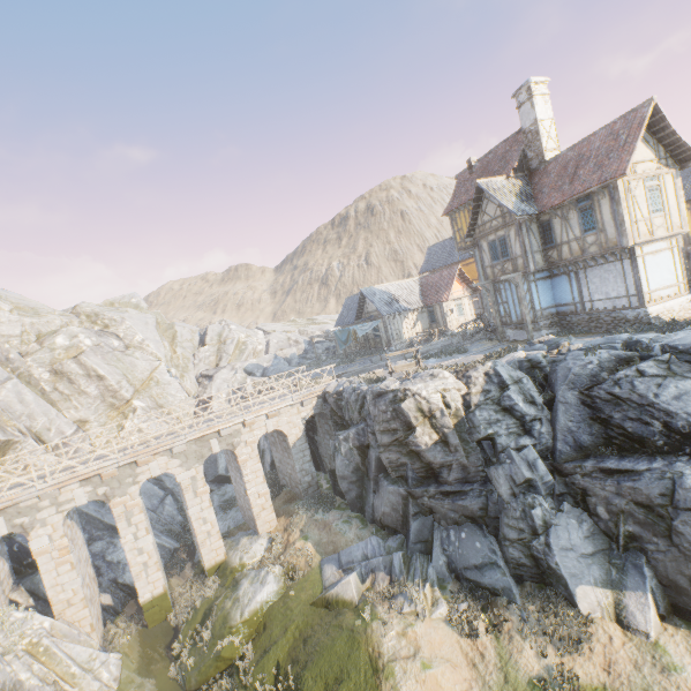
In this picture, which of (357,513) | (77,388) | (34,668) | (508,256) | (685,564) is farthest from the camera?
(77,388)

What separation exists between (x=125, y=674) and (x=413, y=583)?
12.7 meters

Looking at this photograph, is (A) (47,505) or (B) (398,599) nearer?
(B) (398,599)

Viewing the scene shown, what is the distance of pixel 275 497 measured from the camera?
23.9m

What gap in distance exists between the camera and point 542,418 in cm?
1483

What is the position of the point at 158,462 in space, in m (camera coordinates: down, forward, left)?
(5.78, 18.25, 9.23)

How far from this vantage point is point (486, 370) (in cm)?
1635

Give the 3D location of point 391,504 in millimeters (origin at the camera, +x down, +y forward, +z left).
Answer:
(7536, 17361, -2185)

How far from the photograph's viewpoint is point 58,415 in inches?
1064

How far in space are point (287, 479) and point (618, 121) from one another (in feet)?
86.2

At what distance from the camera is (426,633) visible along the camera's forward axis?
12556 millimetres

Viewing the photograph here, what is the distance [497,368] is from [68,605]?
2137 centimetres

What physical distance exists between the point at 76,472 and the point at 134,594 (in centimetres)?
869

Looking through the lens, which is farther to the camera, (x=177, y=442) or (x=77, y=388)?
(x=77, y=388)

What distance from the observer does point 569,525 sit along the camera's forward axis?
13161mm

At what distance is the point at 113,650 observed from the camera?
16.6m

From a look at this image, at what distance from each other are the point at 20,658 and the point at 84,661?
90.2 inches

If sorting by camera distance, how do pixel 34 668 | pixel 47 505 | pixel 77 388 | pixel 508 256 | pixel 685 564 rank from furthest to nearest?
pixel 77 388 → pixel 508 256 → pixel 47 505 → pixel 34 668 → pixel 685 564

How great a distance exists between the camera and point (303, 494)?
21982 mm

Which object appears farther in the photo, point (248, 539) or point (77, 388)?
point (77, 388)

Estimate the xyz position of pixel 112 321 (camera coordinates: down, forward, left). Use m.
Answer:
(-2.35, 36.45, 22.91)

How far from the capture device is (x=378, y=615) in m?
13.2

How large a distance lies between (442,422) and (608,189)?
13.1 m
